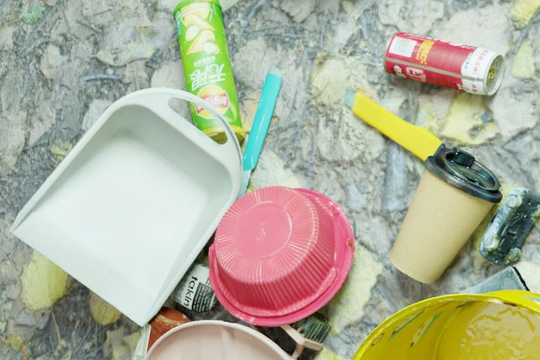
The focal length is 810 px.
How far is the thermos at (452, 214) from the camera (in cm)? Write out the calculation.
Edge pixels: (478, 161), (395, 267)
Actual span across the view ≈ 15.1 cm
Span in the image = sqrt((478 - 395)^2 + (267 - 161)^2) = 135 px
Depth = focal length * actual span / span in the image = 810 * 15.1 / 135 = 90.6 cm
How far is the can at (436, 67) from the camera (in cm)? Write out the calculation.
Edge pixels: (386, 49), (502, 77)
Actual span across the view ≈ 14.1 cm
Span in the image = sqrt((502 - 386)^2 + (77 - 49)^2) = 119 px
Depth = focal length * actual span / span in the image = 810 * 14.1 / 119 = 96.0 cm
